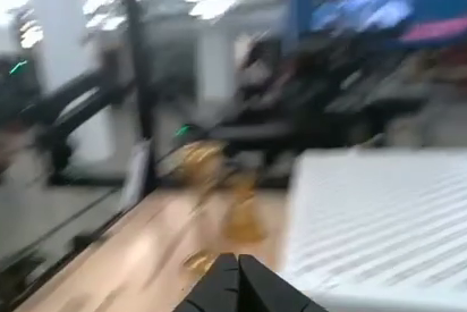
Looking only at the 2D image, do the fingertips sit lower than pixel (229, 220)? yes
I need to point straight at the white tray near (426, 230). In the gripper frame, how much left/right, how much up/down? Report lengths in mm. right: 136 millimeters / down: 43 millimeters
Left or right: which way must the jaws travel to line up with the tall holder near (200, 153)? left
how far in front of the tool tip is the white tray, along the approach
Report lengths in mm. 123 millimeters
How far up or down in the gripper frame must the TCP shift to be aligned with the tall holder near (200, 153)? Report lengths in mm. down: 39 millimeters
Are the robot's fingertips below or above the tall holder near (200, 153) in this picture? below
